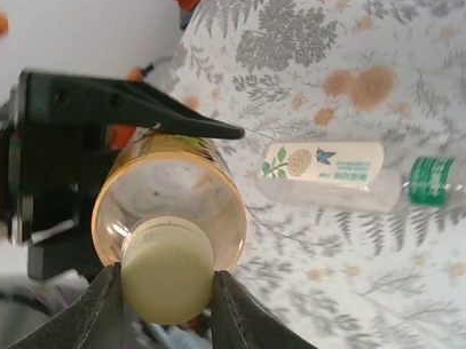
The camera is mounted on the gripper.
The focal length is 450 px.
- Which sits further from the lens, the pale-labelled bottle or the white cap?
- the pale-labelled bottle
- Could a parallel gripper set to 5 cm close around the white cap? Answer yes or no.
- yes
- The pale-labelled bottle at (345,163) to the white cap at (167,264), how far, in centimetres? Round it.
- 31 cm
